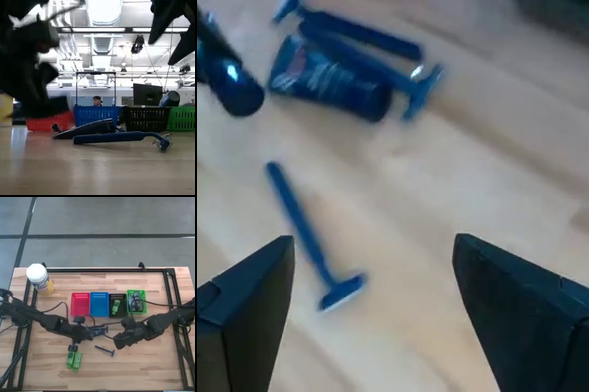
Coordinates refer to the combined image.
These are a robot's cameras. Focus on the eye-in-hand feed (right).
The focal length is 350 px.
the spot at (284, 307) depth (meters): 0.091
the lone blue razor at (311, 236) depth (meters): 0.243
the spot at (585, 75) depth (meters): 0.213
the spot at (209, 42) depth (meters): 0.215
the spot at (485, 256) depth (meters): 0.100
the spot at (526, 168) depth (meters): 0.220
